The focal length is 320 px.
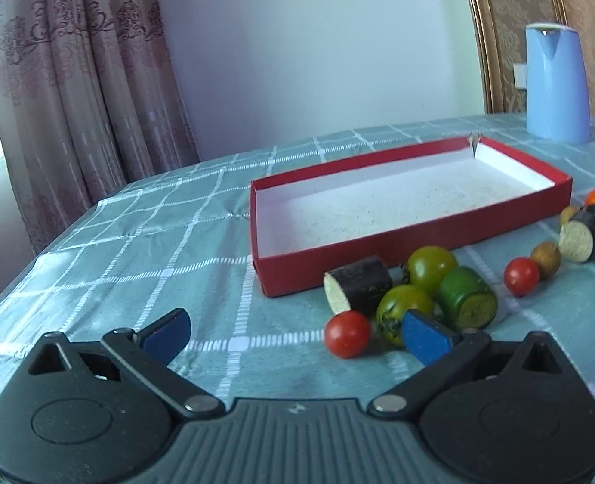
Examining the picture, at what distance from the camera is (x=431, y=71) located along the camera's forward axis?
101.1 cm

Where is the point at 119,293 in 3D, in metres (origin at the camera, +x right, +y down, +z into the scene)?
(-0.175, 0.051, 0.279)

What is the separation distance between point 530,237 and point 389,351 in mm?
177

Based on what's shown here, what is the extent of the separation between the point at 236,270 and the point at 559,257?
262 millimetres

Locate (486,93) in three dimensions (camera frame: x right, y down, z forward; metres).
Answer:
(0.662, -0.514, 0.892)

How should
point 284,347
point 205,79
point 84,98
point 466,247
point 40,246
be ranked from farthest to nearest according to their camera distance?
1. point 205,79
2. point 84,98
3. point 40,246
4. point 466,247
5. point 284,347

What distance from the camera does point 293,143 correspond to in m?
0.706

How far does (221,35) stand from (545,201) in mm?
1307

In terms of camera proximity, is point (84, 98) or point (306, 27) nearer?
point (84, 98)

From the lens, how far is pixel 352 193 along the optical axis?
14.59 inches

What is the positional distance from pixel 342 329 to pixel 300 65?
1.204 meters

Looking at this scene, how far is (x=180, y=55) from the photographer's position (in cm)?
116.8

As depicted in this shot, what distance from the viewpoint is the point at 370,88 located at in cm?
110.7

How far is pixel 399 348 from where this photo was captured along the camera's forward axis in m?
0.166

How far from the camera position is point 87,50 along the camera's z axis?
75.9 cm

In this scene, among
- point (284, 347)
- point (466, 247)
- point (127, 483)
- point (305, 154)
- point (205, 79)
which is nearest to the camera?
point (127, 483)

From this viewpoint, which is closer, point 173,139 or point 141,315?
point 141,315

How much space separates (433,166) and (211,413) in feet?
1.366

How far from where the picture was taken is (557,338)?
12.8cm

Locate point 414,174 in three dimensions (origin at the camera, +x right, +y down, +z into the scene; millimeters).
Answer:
(150, -86, 387)

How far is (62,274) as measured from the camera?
1.118ft

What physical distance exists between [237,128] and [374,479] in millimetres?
1394

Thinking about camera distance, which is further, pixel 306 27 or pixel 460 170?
pixel 306 27
